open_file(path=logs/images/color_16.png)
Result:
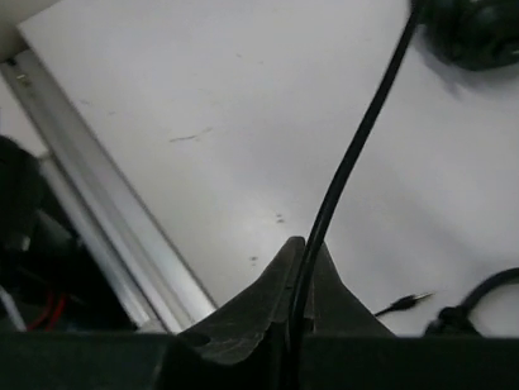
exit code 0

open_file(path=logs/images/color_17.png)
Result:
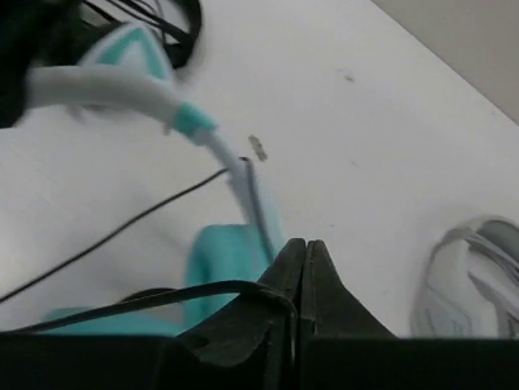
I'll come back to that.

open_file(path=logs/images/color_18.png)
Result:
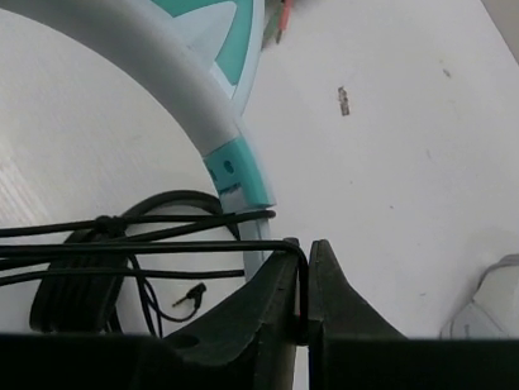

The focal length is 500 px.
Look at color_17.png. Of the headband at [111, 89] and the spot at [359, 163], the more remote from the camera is the spot at [359, 163].
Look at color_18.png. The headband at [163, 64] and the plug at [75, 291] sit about 194 mm from each other.
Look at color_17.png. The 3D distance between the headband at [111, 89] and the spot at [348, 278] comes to 319 mm.
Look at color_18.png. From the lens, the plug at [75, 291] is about 296 mm away.
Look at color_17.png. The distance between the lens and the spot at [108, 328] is 418 mm.
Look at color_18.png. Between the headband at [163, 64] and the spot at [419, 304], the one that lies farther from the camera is the spot at [419, 304].
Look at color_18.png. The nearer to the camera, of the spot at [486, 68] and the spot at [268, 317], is the spot at [268, 317].
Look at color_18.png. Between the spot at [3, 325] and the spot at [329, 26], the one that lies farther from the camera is the spot at [329, 26].
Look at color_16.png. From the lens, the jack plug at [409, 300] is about 369 mm away.
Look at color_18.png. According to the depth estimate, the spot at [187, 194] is 373 mm from the camera.
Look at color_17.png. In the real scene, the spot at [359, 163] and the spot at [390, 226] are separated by 82 mm, point to point.
